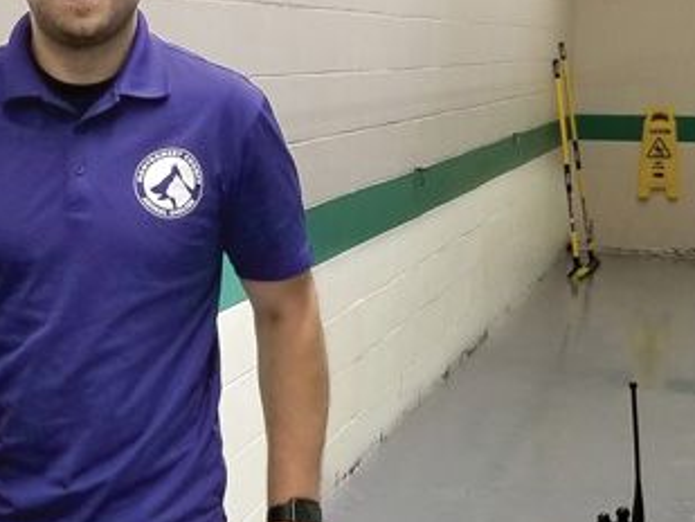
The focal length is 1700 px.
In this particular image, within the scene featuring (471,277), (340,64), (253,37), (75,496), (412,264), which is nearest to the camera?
(75,496)

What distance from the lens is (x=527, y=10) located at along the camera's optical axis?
10.6 meters

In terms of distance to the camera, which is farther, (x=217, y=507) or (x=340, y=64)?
(x=340, y=64)

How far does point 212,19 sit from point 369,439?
8.34 feet

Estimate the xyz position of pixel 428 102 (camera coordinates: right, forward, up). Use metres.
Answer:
(0.34, 7.43, 0.67)

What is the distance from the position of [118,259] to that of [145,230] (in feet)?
0.18

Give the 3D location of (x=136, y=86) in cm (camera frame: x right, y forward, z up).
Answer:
(-27, 217, 22)

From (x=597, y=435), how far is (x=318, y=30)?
7.72ft

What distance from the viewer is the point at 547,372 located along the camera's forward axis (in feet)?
27.0

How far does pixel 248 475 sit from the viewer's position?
4.39 m

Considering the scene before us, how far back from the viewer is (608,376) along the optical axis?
26.7 ft

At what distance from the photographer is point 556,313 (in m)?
10.0

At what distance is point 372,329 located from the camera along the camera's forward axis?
6.30 m

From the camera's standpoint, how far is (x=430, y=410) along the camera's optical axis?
23.9 ft

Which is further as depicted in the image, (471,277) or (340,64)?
(471,277)

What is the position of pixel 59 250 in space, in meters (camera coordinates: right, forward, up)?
(-0.36, 2.09, 0.01)

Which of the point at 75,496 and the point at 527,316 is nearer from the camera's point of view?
the point at 75,496

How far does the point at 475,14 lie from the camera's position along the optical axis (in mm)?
8703

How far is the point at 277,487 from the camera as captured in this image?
2.31 meters

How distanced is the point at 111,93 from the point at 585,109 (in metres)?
11.0

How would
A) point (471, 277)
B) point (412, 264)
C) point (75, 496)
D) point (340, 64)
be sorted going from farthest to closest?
point (471, 277) > point (412, 264) > point (340, 64) > point (75, 496)

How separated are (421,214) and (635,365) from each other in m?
1.70

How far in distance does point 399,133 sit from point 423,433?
3.91 feet
